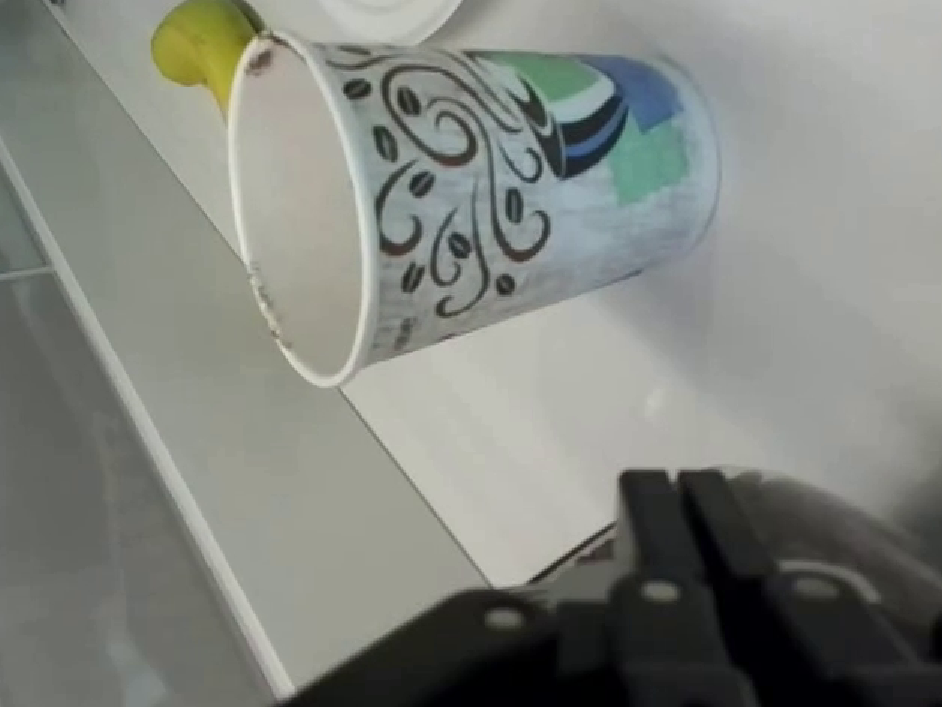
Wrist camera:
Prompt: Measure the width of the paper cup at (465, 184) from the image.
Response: 6.7 cm

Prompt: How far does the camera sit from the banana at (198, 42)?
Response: 56.0 cm

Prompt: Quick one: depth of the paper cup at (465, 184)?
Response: 25.0 cm

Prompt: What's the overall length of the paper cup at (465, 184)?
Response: 12.9 cm

